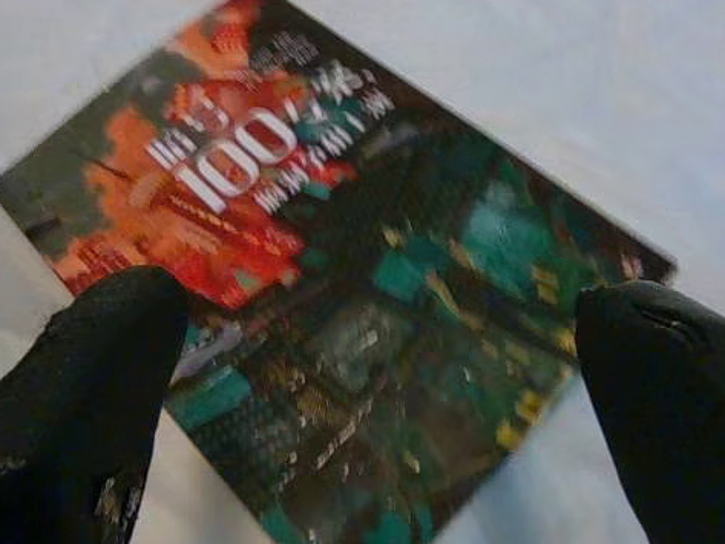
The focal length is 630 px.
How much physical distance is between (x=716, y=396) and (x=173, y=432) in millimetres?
158

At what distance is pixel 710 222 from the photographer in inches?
8.85

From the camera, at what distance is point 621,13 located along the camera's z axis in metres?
0.28

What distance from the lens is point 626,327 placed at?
0.09m

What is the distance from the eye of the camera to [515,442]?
0.19m

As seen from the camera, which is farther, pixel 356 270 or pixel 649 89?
pixel 649 89

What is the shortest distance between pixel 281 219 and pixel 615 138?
131 mm

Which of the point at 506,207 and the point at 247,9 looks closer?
the point at 506,207

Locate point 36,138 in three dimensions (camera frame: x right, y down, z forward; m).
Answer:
(-0.136, -0.056, 0.252)

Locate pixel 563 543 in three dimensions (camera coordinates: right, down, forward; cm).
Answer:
(5.8, 7.9, 18.5)

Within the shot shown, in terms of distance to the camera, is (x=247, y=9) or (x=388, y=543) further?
(x=247, y=9)

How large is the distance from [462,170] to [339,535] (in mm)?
129

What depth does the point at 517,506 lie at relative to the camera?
0.19 metres

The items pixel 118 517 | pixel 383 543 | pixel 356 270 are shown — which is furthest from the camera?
pixel 356 270

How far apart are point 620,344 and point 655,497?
0.02 metres

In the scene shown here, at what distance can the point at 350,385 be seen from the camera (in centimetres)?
19.2

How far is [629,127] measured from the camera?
0.801ft

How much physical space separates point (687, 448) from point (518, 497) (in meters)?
0.12

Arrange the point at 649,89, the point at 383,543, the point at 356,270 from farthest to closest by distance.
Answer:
the point at 649,89 > the point at 356,270 > the point at 383,543

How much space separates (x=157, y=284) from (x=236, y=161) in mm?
145

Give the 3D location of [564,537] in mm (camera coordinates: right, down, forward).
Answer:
(59, 77, 186)

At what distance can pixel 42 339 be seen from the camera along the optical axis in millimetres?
74

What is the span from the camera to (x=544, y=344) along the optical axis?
0.20 m
